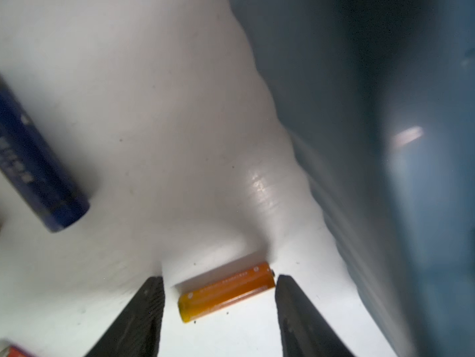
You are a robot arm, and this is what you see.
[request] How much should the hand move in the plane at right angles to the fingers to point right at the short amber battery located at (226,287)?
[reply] 0.1 centimeters to the right, then 0.5 centimeters down
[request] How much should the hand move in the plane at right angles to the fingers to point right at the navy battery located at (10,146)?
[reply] 5.7 centimeters to the left, then 6.4 centimeters up
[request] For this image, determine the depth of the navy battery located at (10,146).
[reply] 6.0 centimeters
